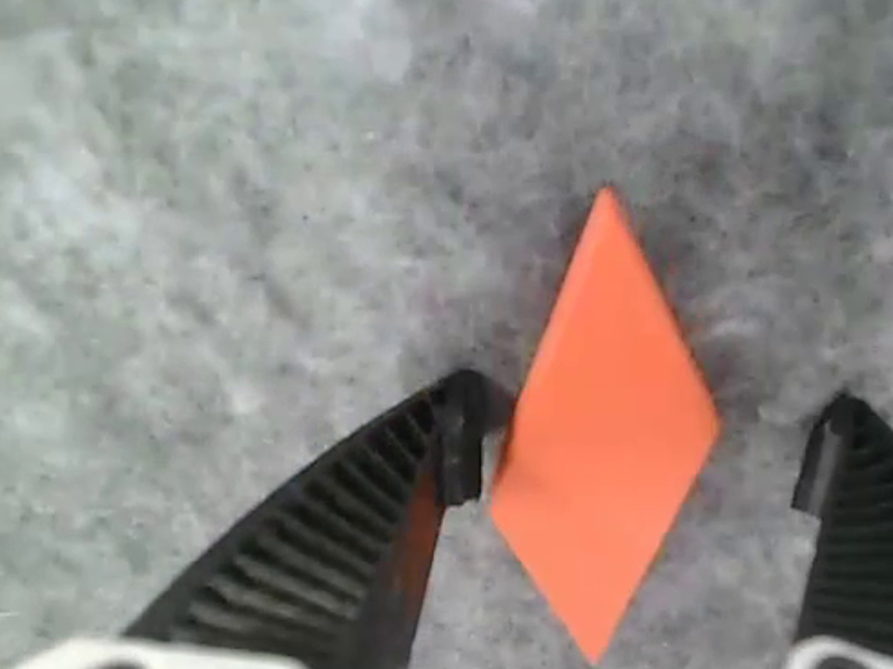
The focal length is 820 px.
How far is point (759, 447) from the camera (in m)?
0.118
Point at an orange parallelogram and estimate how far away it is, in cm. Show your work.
Position in the image: (607, 423)
Endpoints: (520, 393), (703, 464)
Span in pixels = √((703 - 520)² + (464 - 393)²) = 196 px
Real span ≈ 2.6 cm
Depth = focal length × real span / span in pixels = 820 × 2.6 / 196 = 10.9 cm
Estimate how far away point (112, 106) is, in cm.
9.9
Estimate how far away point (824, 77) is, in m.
0.096
